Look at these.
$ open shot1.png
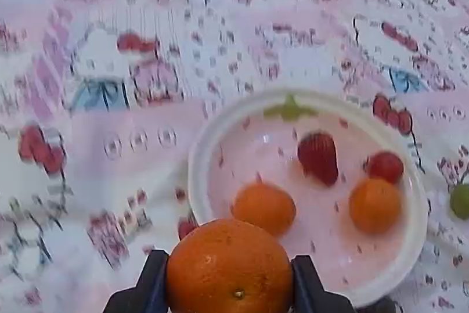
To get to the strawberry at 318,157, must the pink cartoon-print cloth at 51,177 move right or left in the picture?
right

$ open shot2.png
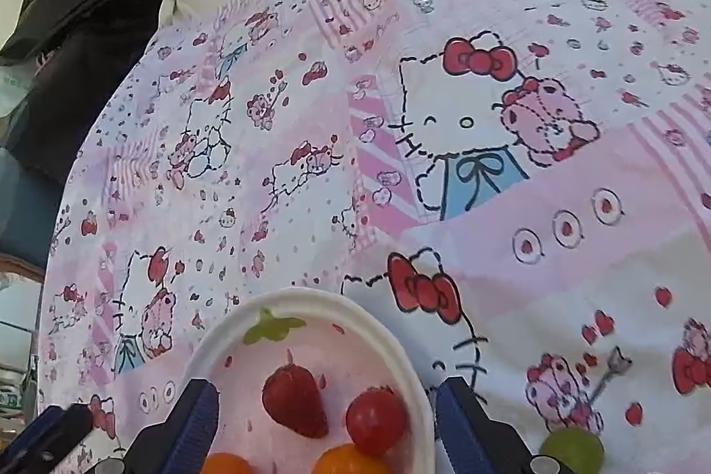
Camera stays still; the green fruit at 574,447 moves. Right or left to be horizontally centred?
left

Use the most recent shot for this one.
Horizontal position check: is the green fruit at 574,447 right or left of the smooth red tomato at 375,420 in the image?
right

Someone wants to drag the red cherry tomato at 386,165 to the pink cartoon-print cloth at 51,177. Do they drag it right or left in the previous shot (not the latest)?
left

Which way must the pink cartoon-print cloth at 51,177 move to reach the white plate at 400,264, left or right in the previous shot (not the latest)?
right

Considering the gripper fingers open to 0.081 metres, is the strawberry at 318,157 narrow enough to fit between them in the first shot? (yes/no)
Yes

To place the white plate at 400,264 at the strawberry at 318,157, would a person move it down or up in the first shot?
up

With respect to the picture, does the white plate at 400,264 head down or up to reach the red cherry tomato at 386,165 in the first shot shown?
up

